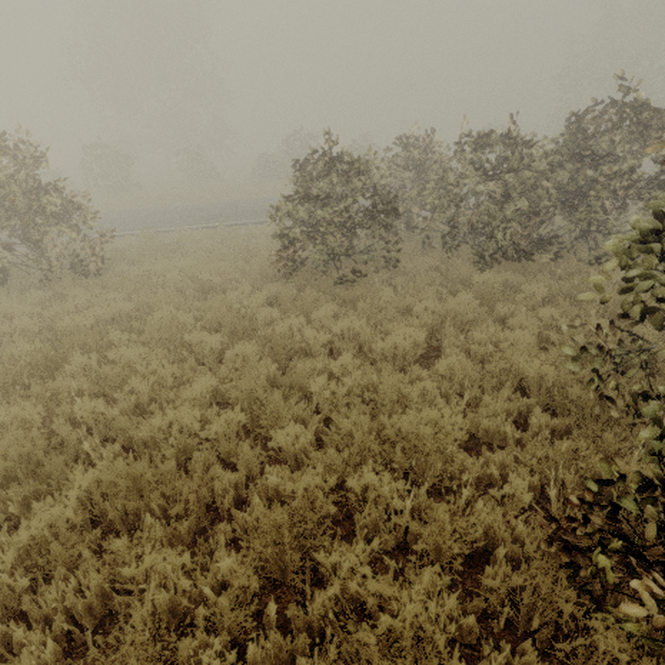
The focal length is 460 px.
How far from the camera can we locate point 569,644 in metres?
3.27

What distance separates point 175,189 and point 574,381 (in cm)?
3005

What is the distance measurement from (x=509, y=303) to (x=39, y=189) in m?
10.6

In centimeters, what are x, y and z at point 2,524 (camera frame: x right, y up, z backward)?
(-318, -184, -409)

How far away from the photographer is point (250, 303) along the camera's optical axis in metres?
9.08

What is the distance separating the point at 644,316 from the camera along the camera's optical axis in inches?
187

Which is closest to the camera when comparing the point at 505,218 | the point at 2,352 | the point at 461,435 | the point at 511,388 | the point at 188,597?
the point at 188,597

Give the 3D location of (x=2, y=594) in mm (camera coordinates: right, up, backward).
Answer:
(-2524, -1999, -3213)

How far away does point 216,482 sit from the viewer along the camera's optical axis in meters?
4.42

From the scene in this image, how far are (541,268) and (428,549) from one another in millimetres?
8321

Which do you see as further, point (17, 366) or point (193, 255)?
point (193, 255)

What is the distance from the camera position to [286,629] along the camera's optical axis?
10.9 ft

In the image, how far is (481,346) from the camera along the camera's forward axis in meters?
7.34

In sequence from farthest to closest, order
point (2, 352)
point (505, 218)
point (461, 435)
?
point (505, 218) > point (2, 352) > point (461, 435)

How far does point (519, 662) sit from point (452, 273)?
786 centimetres

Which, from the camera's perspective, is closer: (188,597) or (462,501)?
(188,597)

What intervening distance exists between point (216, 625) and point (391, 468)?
246 centimetres

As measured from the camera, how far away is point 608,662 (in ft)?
10.1

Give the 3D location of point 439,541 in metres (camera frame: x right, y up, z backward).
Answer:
(0.88, -1.74, -3.78)

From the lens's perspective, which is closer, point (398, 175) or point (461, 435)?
point (461, 435)

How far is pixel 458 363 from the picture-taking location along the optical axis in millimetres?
6430

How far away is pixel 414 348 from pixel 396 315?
0.96 metres

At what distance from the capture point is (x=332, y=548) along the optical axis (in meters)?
3.68
